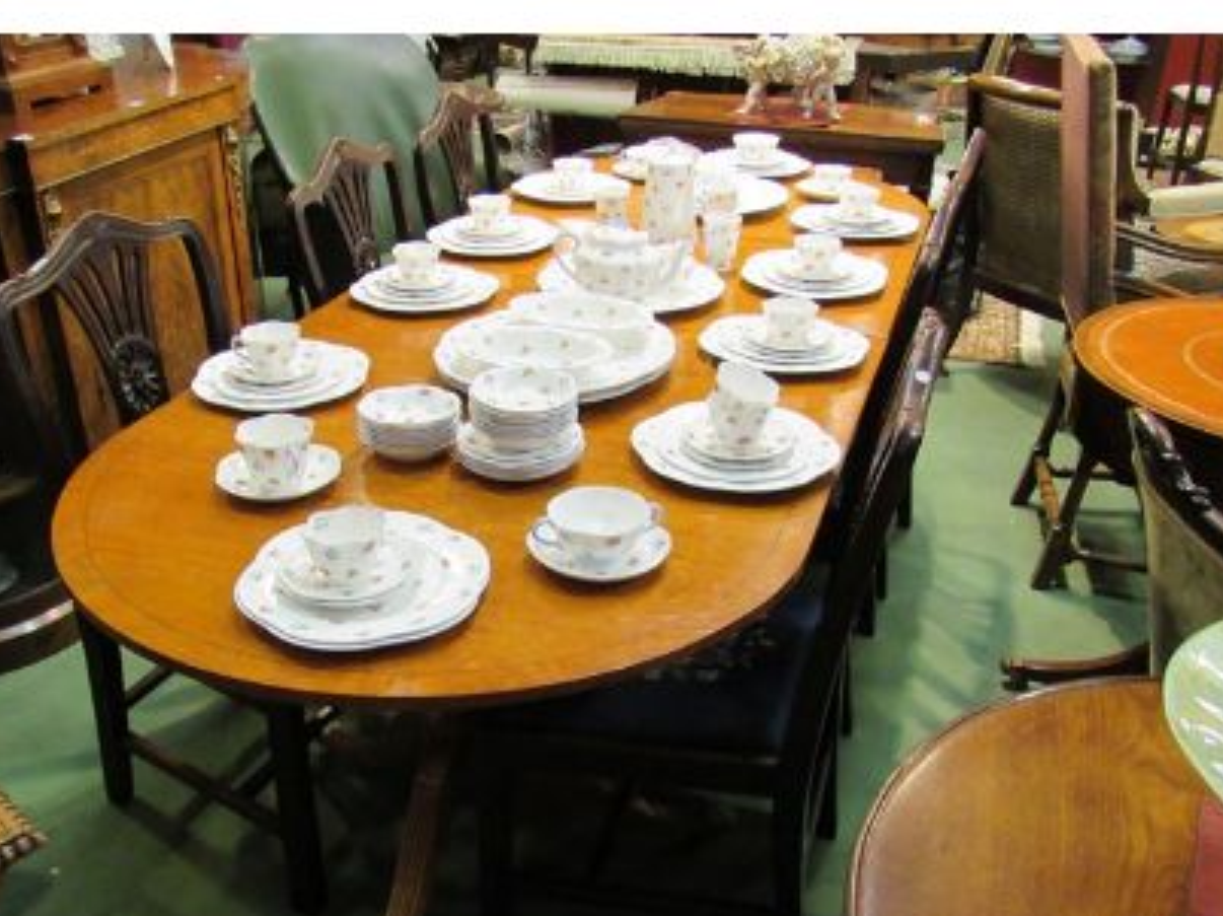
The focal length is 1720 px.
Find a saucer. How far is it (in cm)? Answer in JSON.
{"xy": [603, 570], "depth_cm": 179.8}
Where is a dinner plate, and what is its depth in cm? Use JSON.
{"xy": [661, 299], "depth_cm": 243.0}
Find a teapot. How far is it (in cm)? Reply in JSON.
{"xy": [619, 260], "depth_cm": 241.2}
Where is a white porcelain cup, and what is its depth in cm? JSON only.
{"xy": [597, 521], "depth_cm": 182.7}
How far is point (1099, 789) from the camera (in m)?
1.616
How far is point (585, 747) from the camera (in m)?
1.975
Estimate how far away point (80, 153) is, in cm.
258.6
